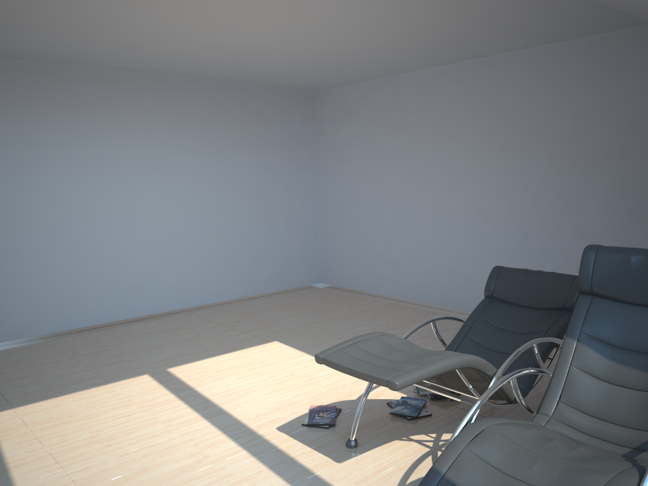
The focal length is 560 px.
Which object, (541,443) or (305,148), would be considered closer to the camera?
(541,443)

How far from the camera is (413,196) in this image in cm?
714

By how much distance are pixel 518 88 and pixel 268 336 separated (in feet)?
12.2

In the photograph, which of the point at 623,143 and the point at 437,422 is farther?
the point at 623,143

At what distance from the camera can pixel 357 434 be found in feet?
12.0

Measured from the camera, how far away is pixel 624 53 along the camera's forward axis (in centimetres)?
512

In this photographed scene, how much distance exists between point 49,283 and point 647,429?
5708 mm

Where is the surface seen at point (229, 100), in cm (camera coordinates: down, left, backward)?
(-188, 124, -741)

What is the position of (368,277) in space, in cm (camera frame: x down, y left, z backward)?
(49, -62, -790)

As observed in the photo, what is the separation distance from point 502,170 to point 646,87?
5.20 ft

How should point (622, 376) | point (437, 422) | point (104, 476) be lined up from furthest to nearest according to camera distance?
point (437, 422)
point (104, 476)
point (622, 376)

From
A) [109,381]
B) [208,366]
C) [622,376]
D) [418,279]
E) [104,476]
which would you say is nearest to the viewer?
[622,376]

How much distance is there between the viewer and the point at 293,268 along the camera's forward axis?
832cm

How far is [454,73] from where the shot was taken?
21.3 ft

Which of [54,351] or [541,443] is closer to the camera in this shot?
[541,443]

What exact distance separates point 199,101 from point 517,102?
3.83 meters

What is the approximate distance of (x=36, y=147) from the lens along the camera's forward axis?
593 cm

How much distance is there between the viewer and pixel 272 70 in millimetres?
6628

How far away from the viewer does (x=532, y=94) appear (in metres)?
5.81

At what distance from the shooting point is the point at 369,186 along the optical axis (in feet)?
25.3

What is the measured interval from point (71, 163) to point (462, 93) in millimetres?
4451

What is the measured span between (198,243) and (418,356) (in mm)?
4770

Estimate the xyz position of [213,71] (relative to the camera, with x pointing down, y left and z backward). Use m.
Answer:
(-2.03, 1.31, -6.65)
